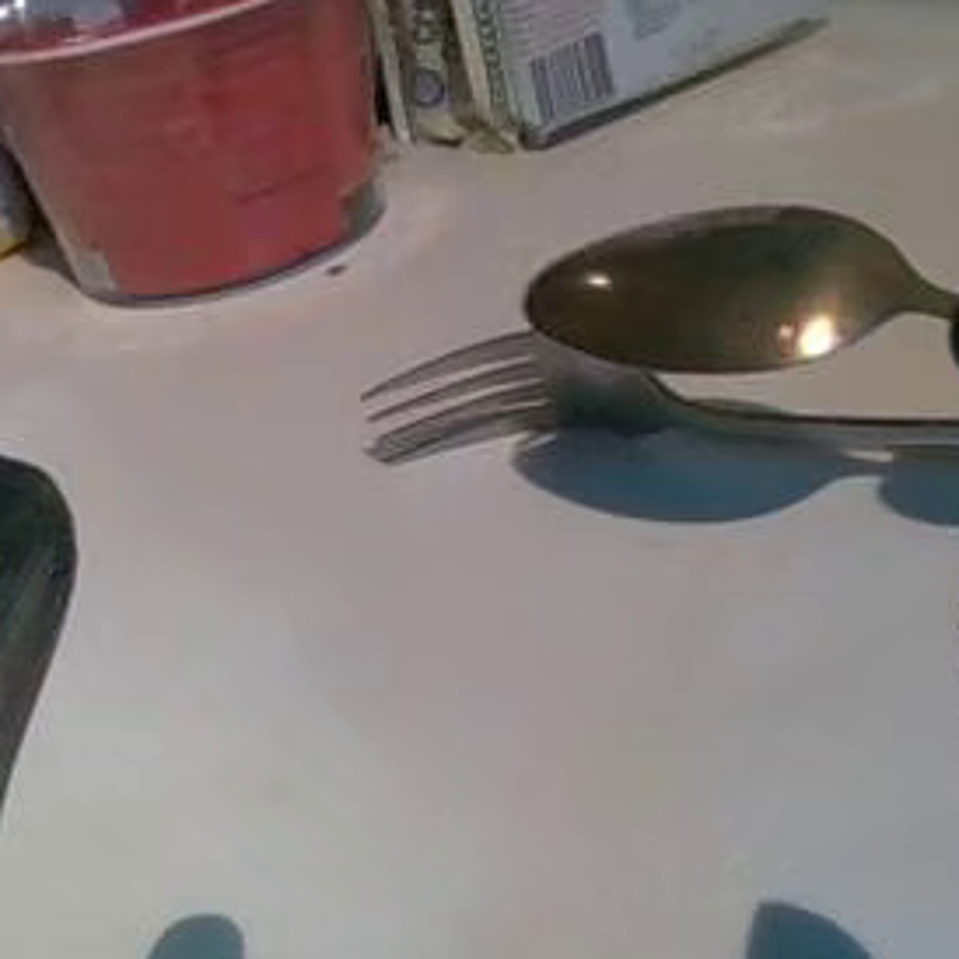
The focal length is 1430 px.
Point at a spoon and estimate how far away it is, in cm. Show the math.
Location: (719, 292)
Endpoints: (530, 290), (939, 290)
Size in the image = 939 - 530 = 409 px
True size ≈ 6.8 cm
Depth = focal length * true size / size in the image = 1430 * 6.8 / 409 = 23.8 cm
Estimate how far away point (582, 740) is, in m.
0.219
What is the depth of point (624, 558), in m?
0.258
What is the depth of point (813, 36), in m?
0.498
